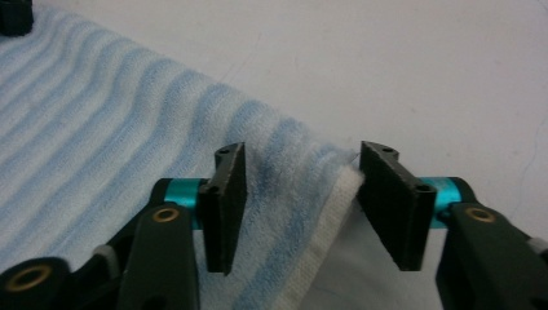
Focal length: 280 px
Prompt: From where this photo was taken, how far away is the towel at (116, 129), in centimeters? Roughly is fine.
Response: I'd say 14 cm.

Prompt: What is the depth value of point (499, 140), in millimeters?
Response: It's roughly 108 mm from the lens.

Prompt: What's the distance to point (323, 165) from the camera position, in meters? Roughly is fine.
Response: Around 0.08 m.

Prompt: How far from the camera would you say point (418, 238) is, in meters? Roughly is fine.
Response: Roughly 0.07 m.

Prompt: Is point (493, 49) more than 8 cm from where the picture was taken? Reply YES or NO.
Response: YES

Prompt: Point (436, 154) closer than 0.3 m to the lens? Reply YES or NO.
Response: YES

